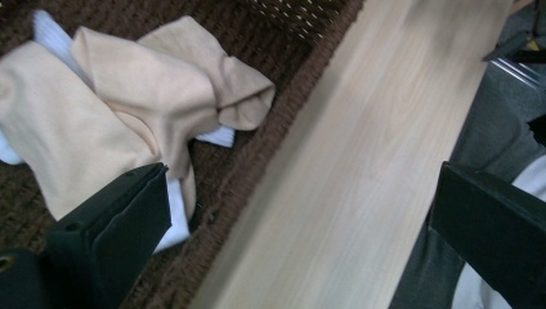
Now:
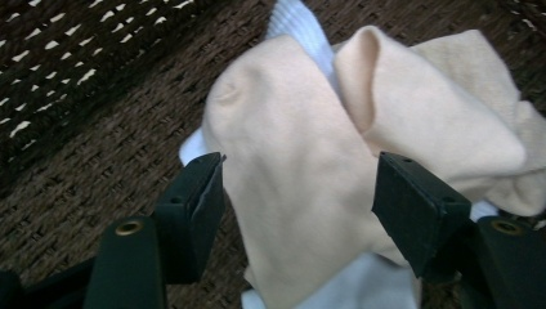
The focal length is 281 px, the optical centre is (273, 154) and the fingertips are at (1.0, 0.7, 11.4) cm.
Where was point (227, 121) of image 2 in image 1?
[5, 111]
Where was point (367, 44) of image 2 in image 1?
[83, 39]
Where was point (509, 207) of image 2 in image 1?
[240, 126]
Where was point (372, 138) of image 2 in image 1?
[105, 99]
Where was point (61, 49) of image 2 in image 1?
out of view
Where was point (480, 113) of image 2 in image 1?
[181, 70]
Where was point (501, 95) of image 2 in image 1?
[209, 56]
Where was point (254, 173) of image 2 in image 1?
[33, 141]
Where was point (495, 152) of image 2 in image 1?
[191, 91]
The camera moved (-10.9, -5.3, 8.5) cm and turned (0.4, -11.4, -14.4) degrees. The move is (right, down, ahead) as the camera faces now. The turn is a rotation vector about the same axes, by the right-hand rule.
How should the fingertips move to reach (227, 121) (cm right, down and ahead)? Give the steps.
Same point in image 1: (5, 111)
Lens distortion: small
With the camera's turn undone = (5, 111) rotated by (-0.4, 11.4, 14.4) degrees = (111, 69)
Shift in x = 111 − 227 = -116 px
Pixels from centre = 111 − 273 = -162 px
Depth = (focal length × move right − pixels from centre × move ahead) / shift = (281 × (-10.9) − (-162) × 8.5) / (-116) = (-3062.9 − (-1377)) / (-116) = -1685.9 / (-116) = 14.5 cm
Right of the camera = (x − centre x) × depth / focal length = (227 − 273) × 14.5 / 281 = -2.4 cm
Down from the camera = (y − centre y) × depth / focal length = (121 − 154) × 14.5 / 281 = -1.7 cm
From the fingertips = (right, down, depth) − fingertips = (-2.4, -1.7, 14.5) − (1.0, 0.7, 11.4) = (-3.4, -2.4, 3.1) cm
Between the fingers? no
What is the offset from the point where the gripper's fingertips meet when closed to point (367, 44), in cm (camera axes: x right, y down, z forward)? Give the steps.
Same point in image 1: (83, 39)
Lens distortion: small
With the camera's turn undone = (83, 39) rotated by (-0.4, 11.4, 14.4) degrees = (185, 19)
Shift in x = 185 − 367 = -182 px
Pixels from centre = 185 − 273 = -88 px
Depth = (focal length × move right − pixels from centre × move ahead) / shift = (281 × (-10.9) − (-88) × 8.5) / (-182) = (-3062.9 − (-748)) / (-182) = -2314.9 / (-182) = 12.7 cm
Right of the camera = (x − centre x) × depth / focal length = (367 − 273) × 12.7 / 281 = 4.2 cm
Down from the camera = (y − centre y) × depth / focal length = (44 − 154) × 12.7 / 281 = -5.0 cm
From the fingertips = (right, down, depth) − fingertips = (4.2, -5.0, 12.7) − (1.0, 0.7, 11.4) = (3.2, -5.7, 1.3) cm
Between the fingers? no
